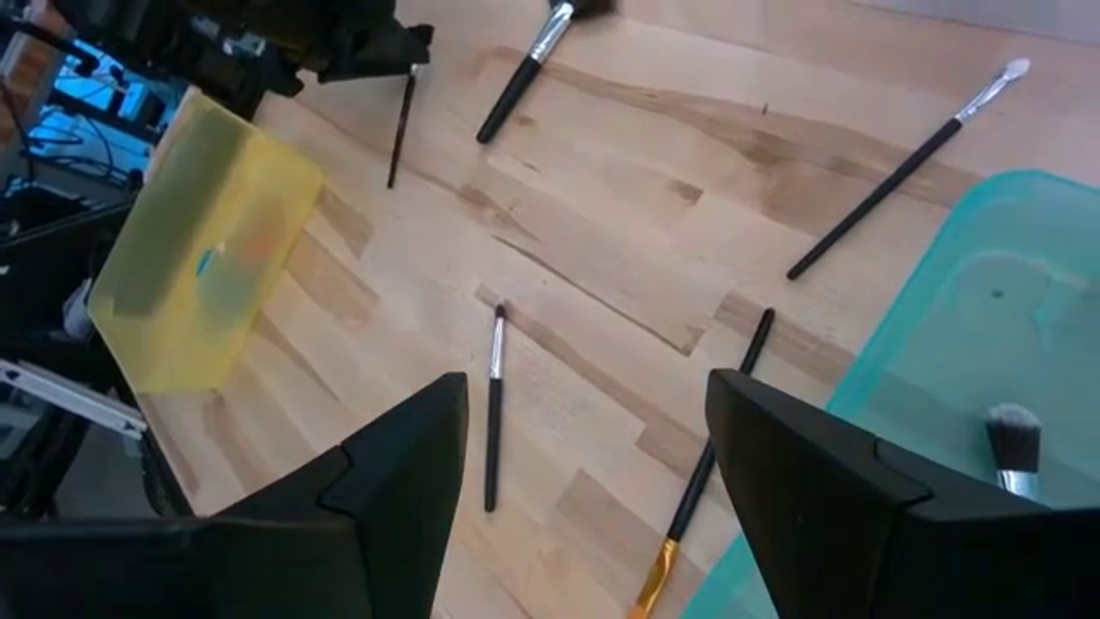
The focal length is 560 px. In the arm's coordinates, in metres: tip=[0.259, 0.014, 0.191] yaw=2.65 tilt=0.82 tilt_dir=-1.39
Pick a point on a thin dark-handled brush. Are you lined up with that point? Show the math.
Thin dark-handled brush: pixel (1014, 427)
Spot straight below the gripper: (799, 431)
Gap right in the image ~ 0.083 m
Gap up in the image ~ 0.000 m
Image right, in the arm's axes = (cos(yaw), sin(yaw)) = (cos(2.65), sin(2.65)) = (-0.882, 0.472)
Image up, in the arm's axes = (-sin(yaw), cos(yaw)) = (-0.472, -0.882)
Move = gap right * image right + gap up * image up = 0.083 * (-0.882, 0.472) + 0.000 * (-0.472, -0.882) = (-0.073, 0.039) m
New position = tip + move = (0.259, 0.014) + (-0.073, 0.039) = (0.186, 0.053) m
Distance to move = sqrt((-0.073)**2 + 0.039**2) = 0.083 m
Lined up (within 0.02 m)? 0.083 >= 0.02, so no
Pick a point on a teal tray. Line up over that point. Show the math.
Teal tray: pixel (983, 343)
Spot straight below the gripper: (799, 431)
Gap right in the image ~ 0.078 m
Gap up in the image ~ 0.036 m
Image right, in the arm's axes = (cos(yaw), sin(yaw)) = (cos(2.65), sin(2.65)) = (-0.882, 0.472)
Image up, in the arm's axes = (-sin(yaw), cos(yaw)) = (-0.472, -0.882)
Move = gap right * image right + gap up * image up = 0.078 * (-0.882, 0.472) + 0.036 * (-0.472, -0.882) = (-0.086, 0.005) m
New position = tip + move = (0.259, 0.014) + (-0.086, 0.005) = (0.173, 0.019) m
Distance to move = sqrt((-0.086)**2 + 0.005**2) = 0.086 m
Lined up already (within 0.02 m)? 0.086 >= 0.02, so no
